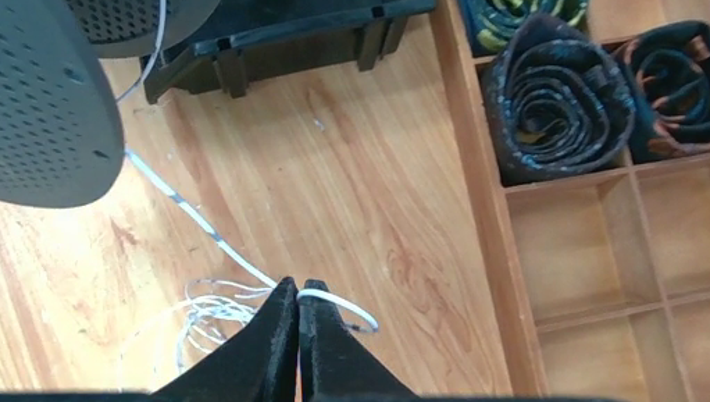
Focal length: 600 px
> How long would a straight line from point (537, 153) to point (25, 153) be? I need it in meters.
0.314 meters
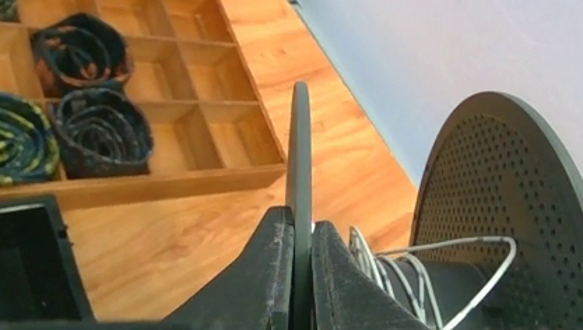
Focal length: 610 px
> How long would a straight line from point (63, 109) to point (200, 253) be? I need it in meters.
0.194 meters
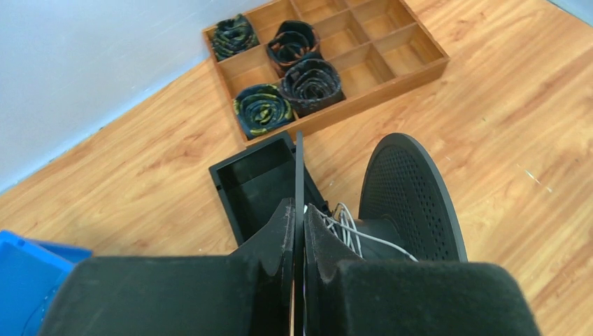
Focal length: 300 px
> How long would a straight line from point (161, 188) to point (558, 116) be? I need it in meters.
0.641 meters
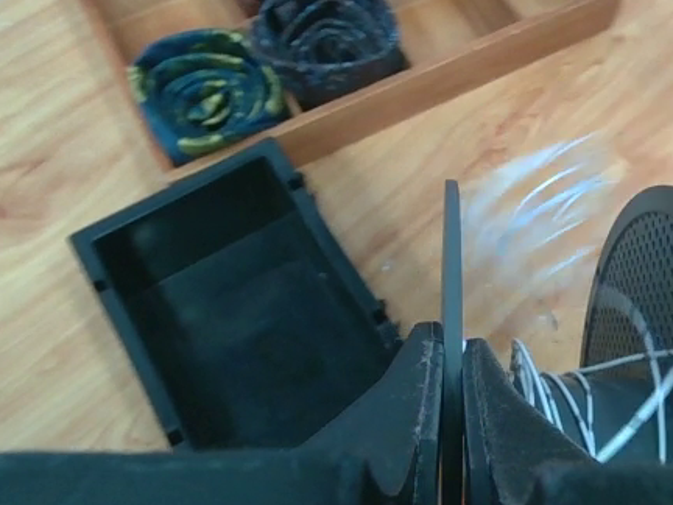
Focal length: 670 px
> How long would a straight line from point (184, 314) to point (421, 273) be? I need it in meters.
0.149 meters
